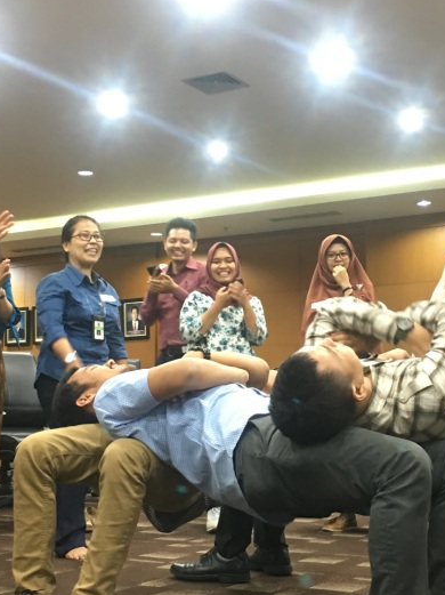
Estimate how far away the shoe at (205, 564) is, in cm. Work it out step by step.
Opposite edges: (171, 566), (249, 570)
True size across the line of sight ≈ 28.2 cm
Size in the image = √((249 - 171)² + (570 - 566)²) = 78 px
Focal length ≈ 980 px
Depth = focal length · true size / size in the image = 980 · 28.2 / 78 = 354.3 cm
